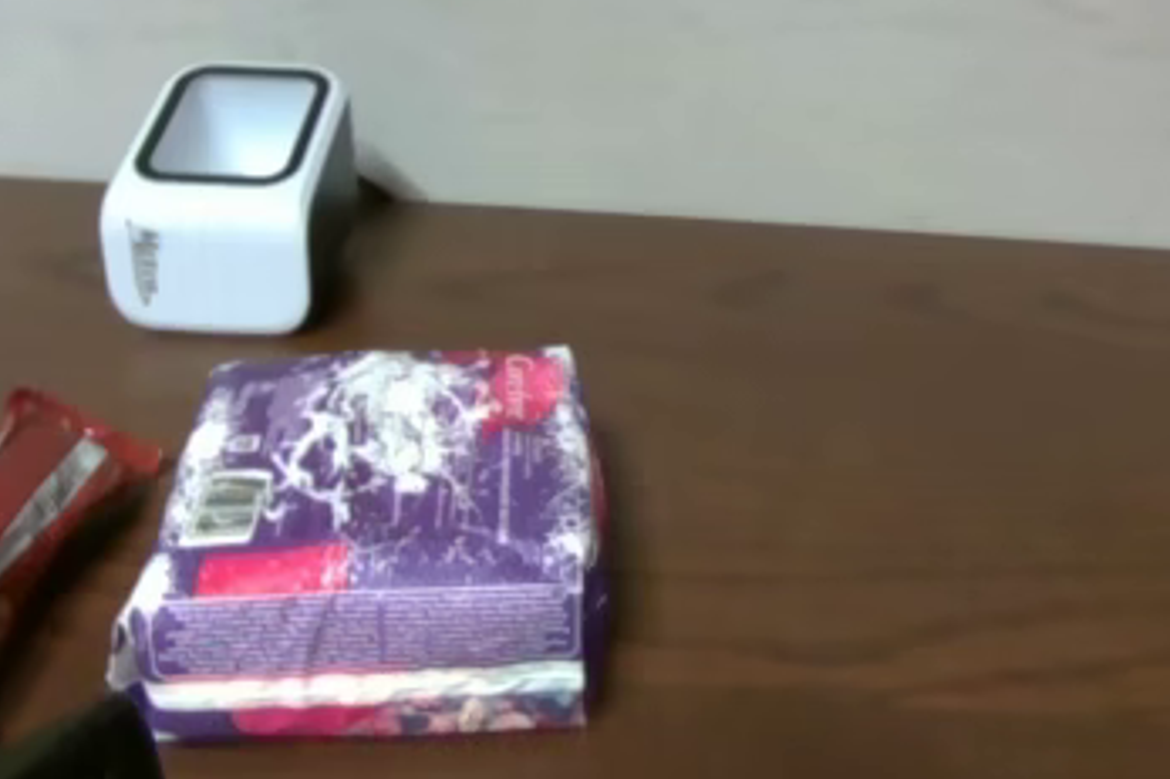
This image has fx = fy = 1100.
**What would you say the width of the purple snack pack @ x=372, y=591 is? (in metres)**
Just about 0.111 m.

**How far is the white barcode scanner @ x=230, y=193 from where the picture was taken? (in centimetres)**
Estimated at 45.4 cm.

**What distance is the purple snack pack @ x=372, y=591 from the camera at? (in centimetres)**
The camera is 27.0 cm from the purple snack pack @ x=372, y=591.

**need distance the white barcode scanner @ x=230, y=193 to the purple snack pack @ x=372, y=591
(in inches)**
Somewhere around 9.9 in.

